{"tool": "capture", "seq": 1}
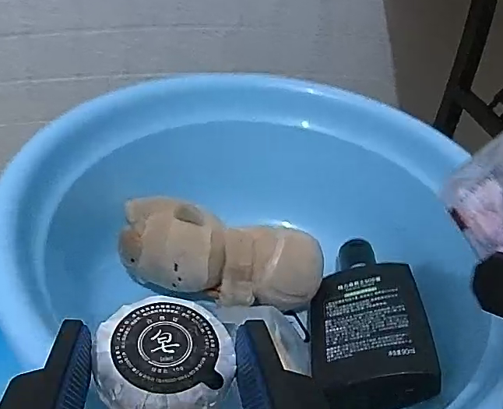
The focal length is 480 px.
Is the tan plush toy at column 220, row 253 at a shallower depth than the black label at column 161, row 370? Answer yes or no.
no
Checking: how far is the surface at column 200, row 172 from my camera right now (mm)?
295
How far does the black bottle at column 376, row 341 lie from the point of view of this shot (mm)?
212
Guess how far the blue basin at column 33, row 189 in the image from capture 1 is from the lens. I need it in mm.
197
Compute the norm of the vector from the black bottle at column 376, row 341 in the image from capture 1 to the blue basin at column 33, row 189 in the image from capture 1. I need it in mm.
172
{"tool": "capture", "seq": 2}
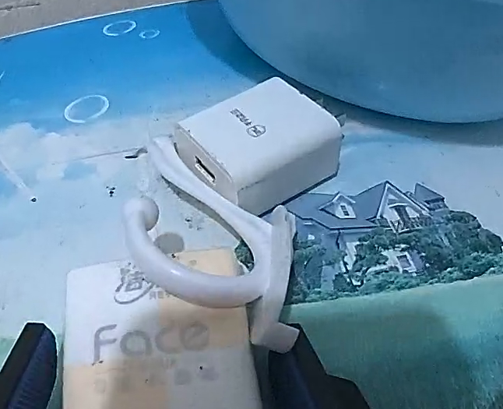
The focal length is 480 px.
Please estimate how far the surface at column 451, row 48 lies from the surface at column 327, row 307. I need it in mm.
95
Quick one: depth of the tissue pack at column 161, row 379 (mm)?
104
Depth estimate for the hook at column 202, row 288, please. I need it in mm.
113
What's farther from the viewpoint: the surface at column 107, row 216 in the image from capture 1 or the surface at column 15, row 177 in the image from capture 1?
surface at column 107, row 216 in the image from capture 1
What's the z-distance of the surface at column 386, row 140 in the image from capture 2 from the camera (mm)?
189
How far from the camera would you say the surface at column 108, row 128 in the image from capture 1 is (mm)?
253
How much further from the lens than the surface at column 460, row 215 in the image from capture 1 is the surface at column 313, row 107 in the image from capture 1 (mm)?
153
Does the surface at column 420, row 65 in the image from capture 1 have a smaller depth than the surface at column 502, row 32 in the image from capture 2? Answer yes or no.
no
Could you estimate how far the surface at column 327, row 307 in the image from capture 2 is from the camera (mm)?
139
